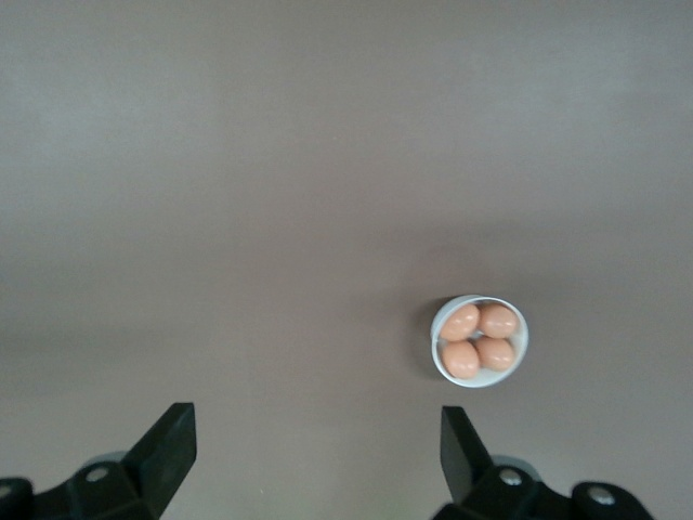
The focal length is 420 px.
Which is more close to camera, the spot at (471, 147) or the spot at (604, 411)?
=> The spot at (471, 147) is the nearer one.
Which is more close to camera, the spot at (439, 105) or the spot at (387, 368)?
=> The spot at (439, 105) is the nearer one.
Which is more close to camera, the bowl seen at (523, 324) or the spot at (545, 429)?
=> The bowl seen at (523, 324) is the nearer one.
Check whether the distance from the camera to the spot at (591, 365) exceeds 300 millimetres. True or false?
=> true
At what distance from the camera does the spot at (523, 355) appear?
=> Its depth is about 568 millimetres.
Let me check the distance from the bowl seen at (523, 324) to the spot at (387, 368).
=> My estimate is 180 millimetres.
